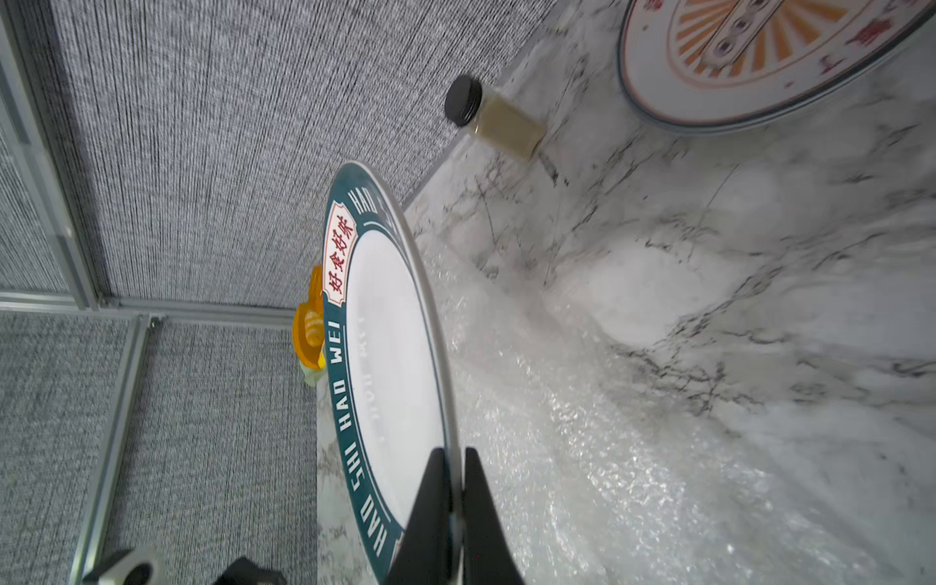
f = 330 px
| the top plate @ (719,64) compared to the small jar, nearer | The top plate. |
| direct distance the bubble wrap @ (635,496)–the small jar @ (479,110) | 33 cm. |
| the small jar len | 11 cm. |
